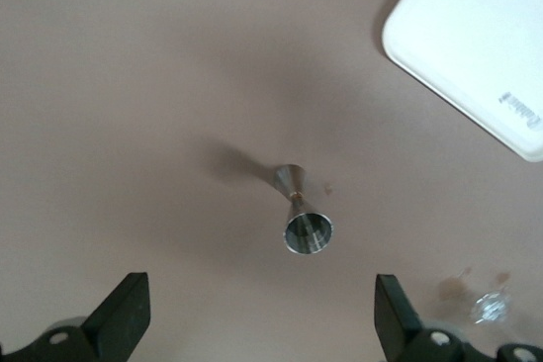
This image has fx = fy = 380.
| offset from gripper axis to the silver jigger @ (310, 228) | right: 3 cm; down: 3 cm |
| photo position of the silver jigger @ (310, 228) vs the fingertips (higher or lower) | higher |
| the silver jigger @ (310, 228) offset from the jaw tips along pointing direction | 22 cm |
